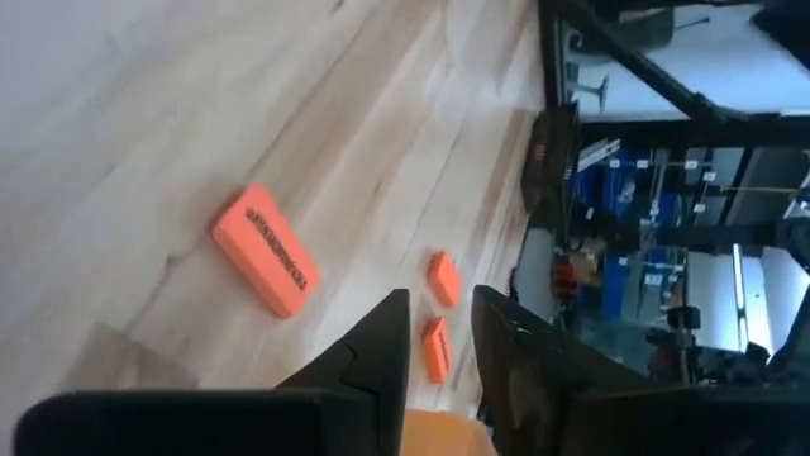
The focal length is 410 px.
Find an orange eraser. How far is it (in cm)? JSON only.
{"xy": [255, 236], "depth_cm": 14.2}
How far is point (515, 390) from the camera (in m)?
0.075
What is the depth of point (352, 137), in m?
0.204
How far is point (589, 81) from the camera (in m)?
2.820
